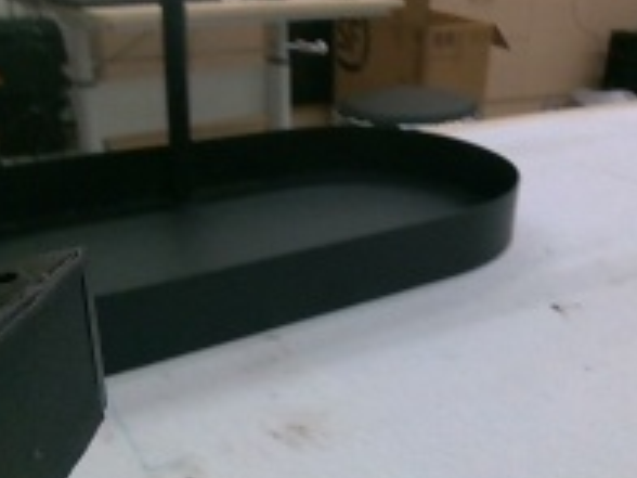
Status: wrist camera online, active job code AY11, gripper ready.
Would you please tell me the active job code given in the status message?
AY11

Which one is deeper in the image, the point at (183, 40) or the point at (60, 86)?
The point at (60, 86)

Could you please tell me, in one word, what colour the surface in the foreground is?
White

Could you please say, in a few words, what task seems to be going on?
Possibly approaching a black tray

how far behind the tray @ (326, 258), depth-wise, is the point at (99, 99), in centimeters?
153.7 centimetres

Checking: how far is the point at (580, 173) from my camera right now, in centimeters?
44.0 centimetres

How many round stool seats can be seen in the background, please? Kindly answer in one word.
One

